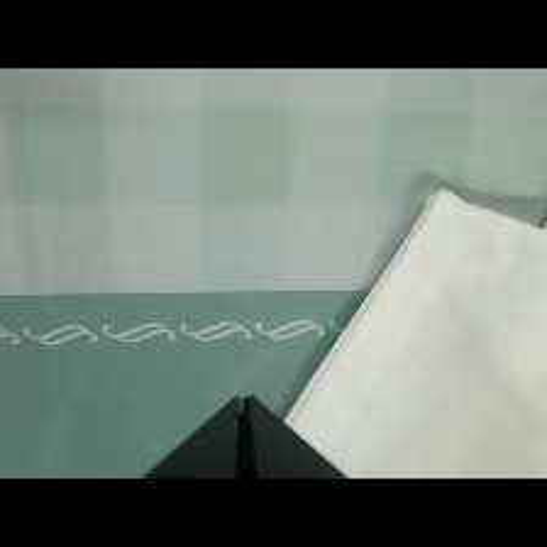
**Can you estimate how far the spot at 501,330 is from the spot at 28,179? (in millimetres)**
approximately 244 mm

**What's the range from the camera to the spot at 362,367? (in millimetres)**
approximately 290 mm

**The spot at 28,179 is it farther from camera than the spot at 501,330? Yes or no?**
no

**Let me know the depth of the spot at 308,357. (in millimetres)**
approximately 287 mm

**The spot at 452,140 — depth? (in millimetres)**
approximately 262 mm

